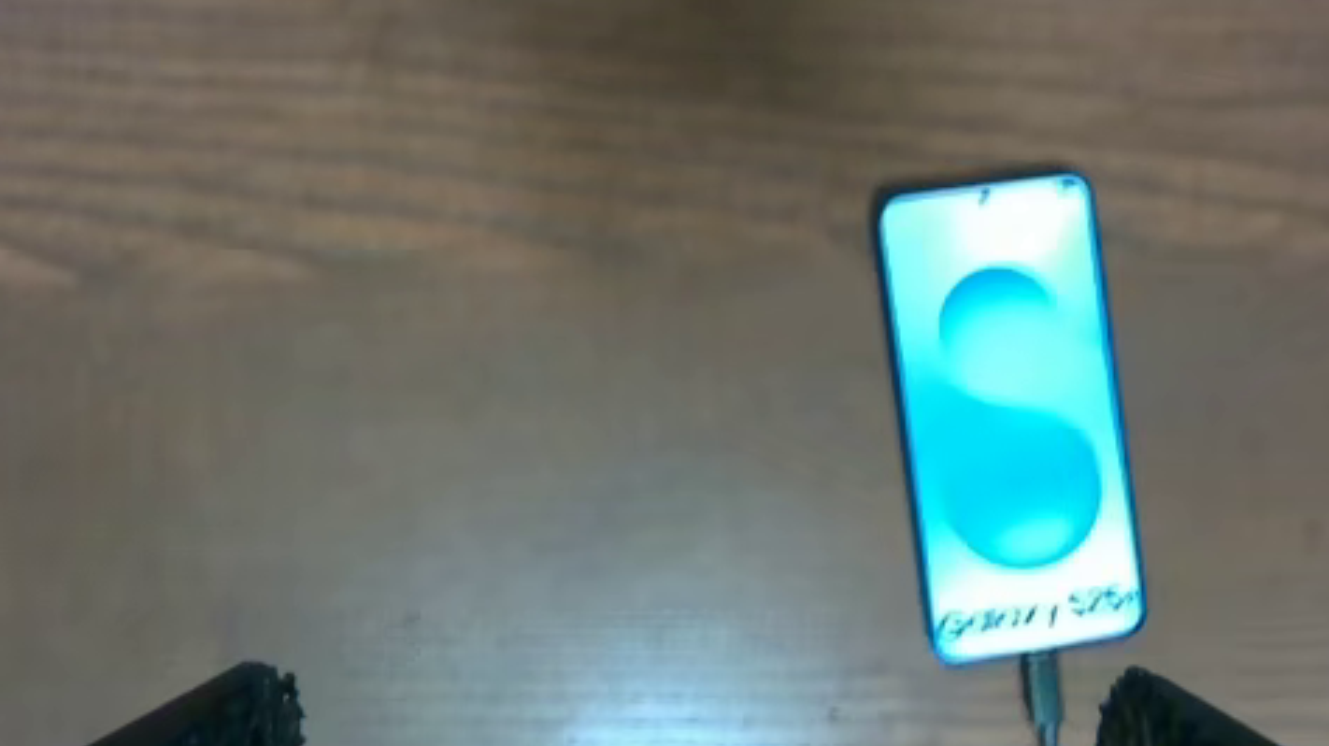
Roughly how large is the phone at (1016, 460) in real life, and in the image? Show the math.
Real span ≈ 15.8 cm
Edge pixels: (979, 179), (1042, 649)
Apparent span = √((1042 - 979)² + (649 - 179)²) = 474 px
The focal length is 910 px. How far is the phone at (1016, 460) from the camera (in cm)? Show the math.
Distance from the camera = focal length × real span / apparent span = 910 × 15.8 / 474 = 30.3 cm
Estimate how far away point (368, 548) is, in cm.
29.3
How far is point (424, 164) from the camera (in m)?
0.294
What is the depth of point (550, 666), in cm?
29.8
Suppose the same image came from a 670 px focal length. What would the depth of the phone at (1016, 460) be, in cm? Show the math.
Distance from the camera = focal length × real span / apparent span = 670 × 15.8 / 474 = 22.3 cm
